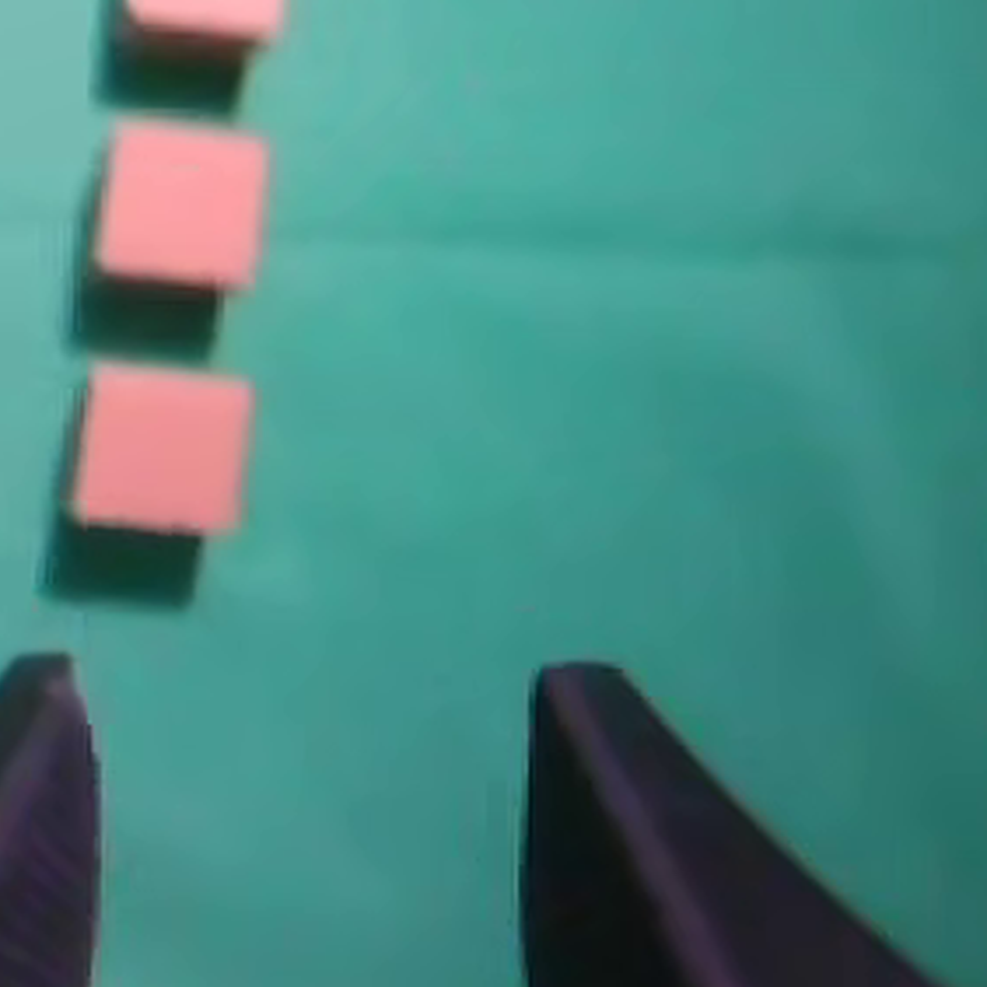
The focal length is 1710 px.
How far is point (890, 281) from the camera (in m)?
0.397
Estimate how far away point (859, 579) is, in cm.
38.6
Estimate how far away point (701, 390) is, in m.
0.384
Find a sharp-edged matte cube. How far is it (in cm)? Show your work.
Pixel: (183, 194)
Opposite edges: (103, 197), (263, 214)
Span in the image = √((263 − 103)² + (214 − 197)²) = 161 px
Physical span ≈ 3.2 cm
Depth = focal length × physical span / span in the image = 1710 × 3.2 / 161 = 34.0 cm
